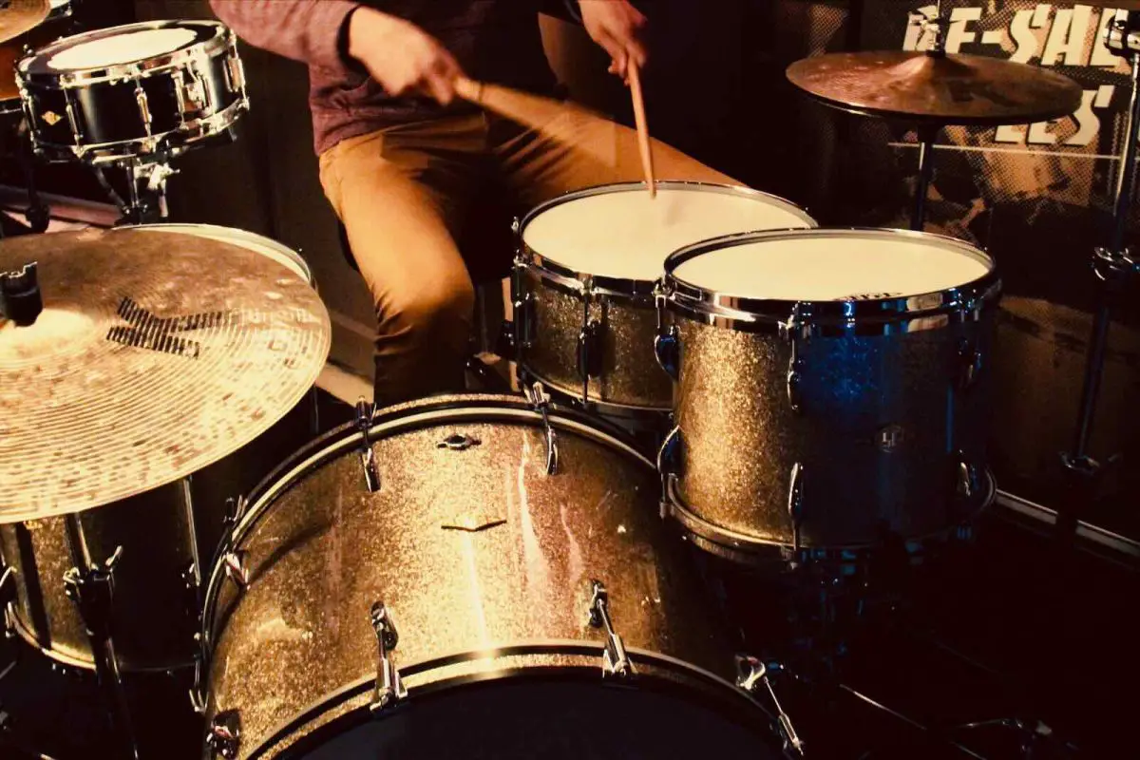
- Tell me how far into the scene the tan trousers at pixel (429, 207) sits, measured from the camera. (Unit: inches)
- 91.6 inches
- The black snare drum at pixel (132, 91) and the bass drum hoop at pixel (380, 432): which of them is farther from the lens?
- the black snare drum
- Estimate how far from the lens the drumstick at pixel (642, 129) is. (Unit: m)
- 2.151 meters
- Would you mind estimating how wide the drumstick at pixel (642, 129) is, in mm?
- 13 millimeters
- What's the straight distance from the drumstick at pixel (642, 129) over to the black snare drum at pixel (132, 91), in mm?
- 768 millimeters
